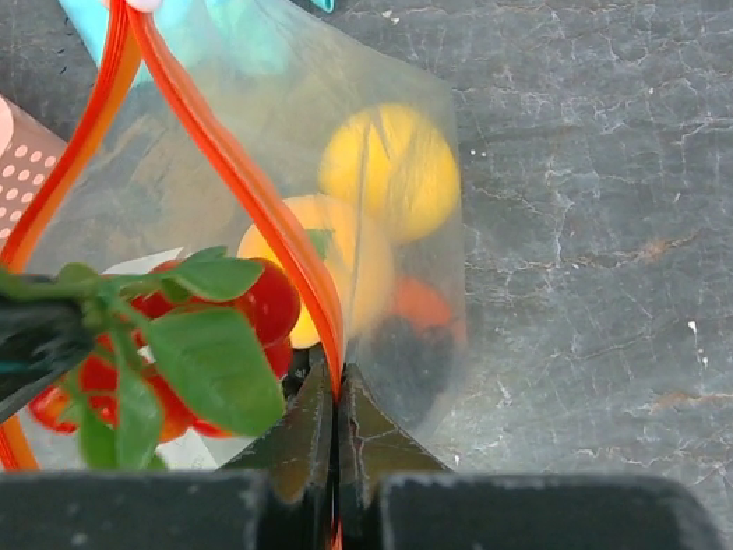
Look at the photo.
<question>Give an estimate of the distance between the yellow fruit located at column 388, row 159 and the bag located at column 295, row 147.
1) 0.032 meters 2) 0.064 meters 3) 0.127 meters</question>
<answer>2) 0.064 meters</answer>
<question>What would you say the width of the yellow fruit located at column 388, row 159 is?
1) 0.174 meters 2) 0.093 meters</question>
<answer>2) 0.093 meters</answer>
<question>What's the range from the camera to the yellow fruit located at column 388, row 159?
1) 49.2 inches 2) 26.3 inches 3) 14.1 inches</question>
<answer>3) 14.1 inches</answer>
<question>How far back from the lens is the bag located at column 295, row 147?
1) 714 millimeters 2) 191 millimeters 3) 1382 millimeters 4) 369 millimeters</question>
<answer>4) 369 millimeters</answer>
